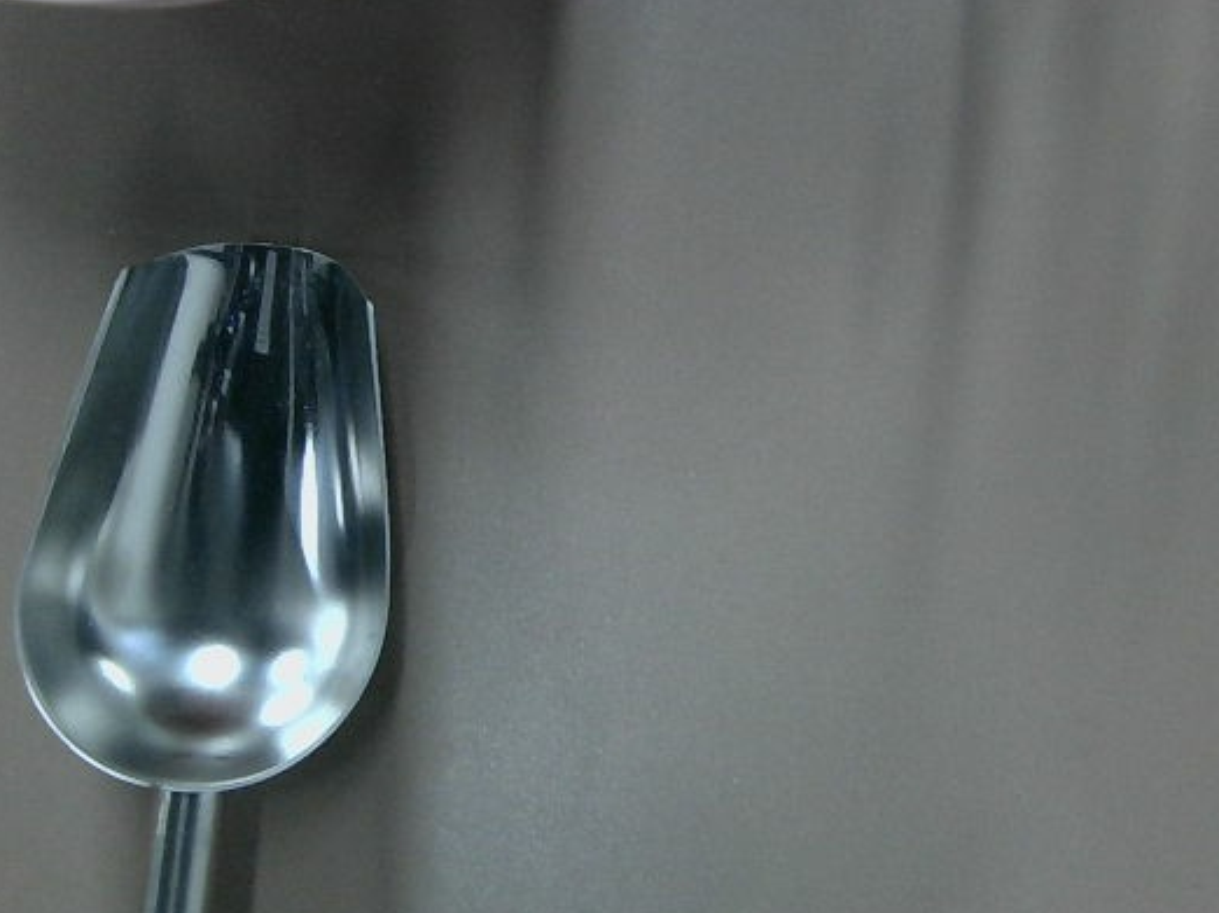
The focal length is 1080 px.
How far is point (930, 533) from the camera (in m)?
0.333
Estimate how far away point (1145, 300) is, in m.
0.327
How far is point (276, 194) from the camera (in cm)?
31.5
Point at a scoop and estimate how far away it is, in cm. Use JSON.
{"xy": [204, 610], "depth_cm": 29.9}
